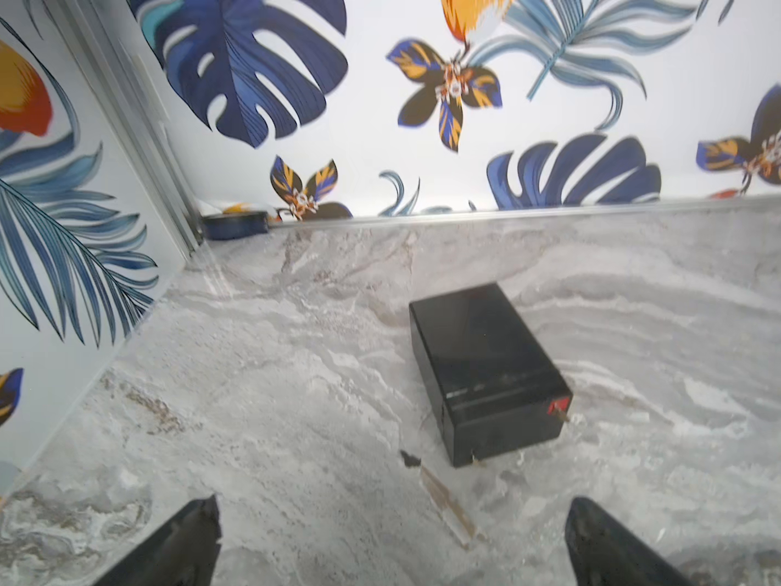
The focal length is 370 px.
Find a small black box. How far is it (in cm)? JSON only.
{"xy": [500, 392], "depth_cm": 20.7}
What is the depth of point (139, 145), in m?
0.37
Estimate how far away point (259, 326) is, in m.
0.34
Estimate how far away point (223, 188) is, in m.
0.48
